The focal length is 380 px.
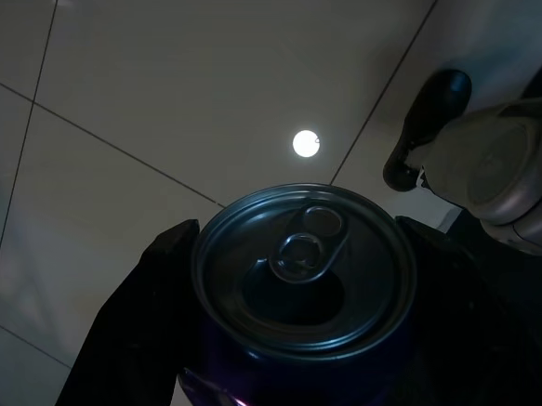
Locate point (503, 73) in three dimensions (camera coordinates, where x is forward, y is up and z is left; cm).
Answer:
(47.3, 16.5, -29.7)

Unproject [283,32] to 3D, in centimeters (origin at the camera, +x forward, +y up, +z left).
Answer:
(52.4, 23.9, -1.7)

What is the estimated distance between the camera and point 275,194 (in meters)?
0.092

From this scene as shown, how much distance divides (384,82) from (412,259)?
482 mm

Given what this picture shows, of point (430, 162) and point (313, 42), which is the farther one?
point (313, 42)

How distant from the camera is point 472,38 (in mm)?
468

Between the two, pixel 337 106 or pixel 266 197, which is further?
pixel 337 106

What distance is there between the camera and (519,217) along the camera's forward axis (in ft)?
0.689

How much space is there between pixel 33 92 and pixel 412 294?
2.524 ft

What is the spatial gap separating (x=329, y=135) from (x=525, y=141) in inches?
14.03

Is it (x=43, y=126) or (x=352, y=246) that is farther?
(x=43, y=126)

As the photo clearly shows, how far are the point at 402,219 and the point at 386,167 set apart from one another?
18.56 inches

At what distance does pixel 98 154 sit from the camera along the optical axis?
67.3 cm

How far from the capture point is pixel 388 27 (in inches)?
19.21

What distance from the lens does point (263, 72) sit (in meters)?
0.546

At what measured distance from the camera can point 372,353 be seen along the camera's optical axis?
6.9 centimetres

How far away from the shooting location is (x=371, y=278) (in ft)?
0.256

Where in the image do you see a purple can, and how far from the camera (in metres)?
(304, 283), 0.077 metres
